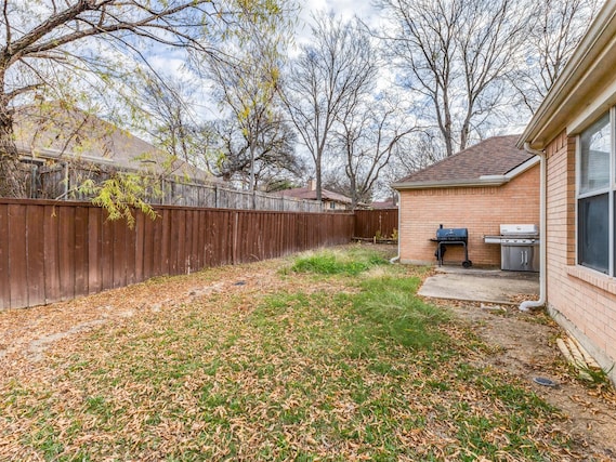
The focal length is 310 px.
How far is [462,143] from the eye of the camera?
644 inches

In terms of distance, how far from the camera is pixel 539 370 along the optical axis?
2.67m

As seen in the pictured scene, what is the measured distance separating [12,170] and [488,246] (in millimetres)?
10064

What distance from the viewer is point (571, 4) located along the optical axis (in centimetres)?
1250

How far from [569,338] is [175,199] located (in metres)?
7.49

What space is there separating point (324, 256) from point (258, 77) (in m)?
4.96

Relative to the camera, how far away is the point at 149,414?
6.76 feet

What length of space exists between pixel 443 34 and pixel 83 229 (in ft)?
56.4

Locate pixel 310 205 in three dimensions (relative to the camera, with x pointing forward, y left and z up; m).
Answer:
(14.45, -0.10, 1.23)

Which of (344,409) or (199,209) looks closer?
(344,409)

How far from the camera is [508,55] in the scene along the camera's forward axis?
47.0 ft

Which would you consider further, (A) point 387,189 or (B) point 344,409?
(A) point 387,189

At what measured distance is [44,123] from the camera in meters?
4.68

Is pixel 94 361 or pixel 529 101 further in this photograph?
pixel 529 101

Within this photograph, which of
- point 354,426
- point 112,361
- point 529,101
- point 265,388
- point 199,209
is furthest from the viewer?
point 529,101

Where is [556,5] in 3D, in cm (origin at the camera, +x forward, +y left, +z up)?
(1262, -1035, 936)

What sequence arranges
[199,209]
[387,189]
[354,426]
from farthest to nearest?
[387,189] > [199,209] > [354,426]

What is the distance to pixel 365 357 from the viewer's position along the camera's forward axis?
9.47 ft

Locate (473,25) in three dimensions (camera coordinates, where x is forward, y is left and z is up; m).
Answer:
(14.32, -7.80, 9.69)

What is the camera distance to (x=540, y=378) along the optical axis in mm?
2538

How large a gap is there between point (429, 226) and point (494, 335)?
5805 millimetres

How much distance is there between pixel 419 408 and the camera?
83.8 inches

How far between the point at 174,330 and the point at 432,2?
17.6 metres
